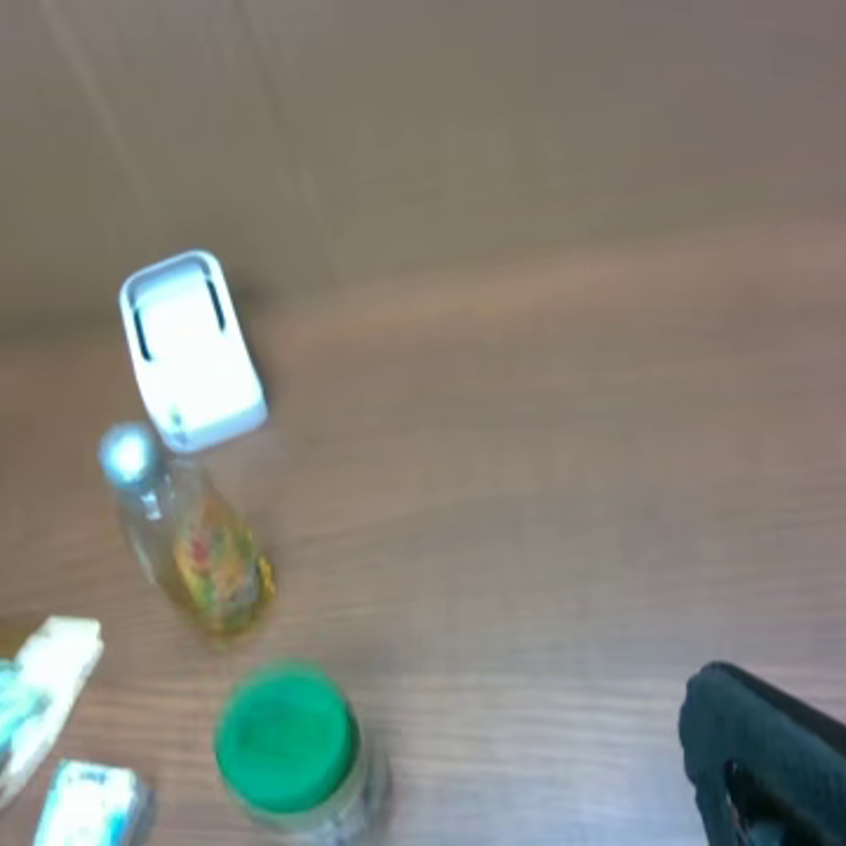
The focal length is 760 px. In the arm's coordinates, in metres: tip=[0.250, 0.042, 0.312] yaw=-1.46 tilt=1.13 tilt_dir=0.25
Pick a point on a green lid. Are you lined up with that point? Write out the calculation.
Green lid: at (287, 736)
Going straight down, the gripper lands: below the picture
Offset right in the picture: about -0.087 m
Offset up in the picture: about 0.073 m
Picture right, in the arm's axes = (cos(yaw), sin(yaw)) = (cos(-1.46), sin(-1.46)) = (0.111, -0.994)
Picture up, in the arm's axes = (-sin(yaw), cos(yaw)) = (0.994, 0.111)
Move = offset right * picture right + offset up * picture up = -0.087 * (0.111, -0.994) + 0.073 * (0.994, 0.111) = (0.063, 0.095) m
Goal = tip + move = (0.250, 0.042) + (0.063, 0.095) = (0.313, 0.137) m
Length of the move = sqrt(0.063^2 + 0.095^2) = 0.114 m
Lined up (within 0.02 m)? 0.114 >= 0.02, so no
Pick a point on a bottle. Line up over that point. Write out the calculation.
Bottle: at (189, 536)
Going straight down, the gripper lands: below the picture
Offset right in the picture: about -0.147 m
Offset up in the picture: about 0.182 m
Picture right, in the arm's axes = (cos(yaw), sin(yaw)) = (cos(-1.46), sin(-1.46)) = (0.111, -0.994)
Picture up, in the arm's axes = (-sin(yaw), cos(yaw)) = (0.994, 0.111)
Move = offset right * picture right + offset up * picture up = -0.147 * (0.111, -0.994) + 0.182 * (0.994, 0.111) = (0.165, 0.166) m
Goal = tip + move = (0.250, 0.042) + (0.165, 0.166) = (0.415, 0.208) m
Length of the move = sqrt(0.165^2 + 0.166^2) = 0.234 m
Lined up to begin with (within 0.02 m)? 0.234 >= 0.02, so no
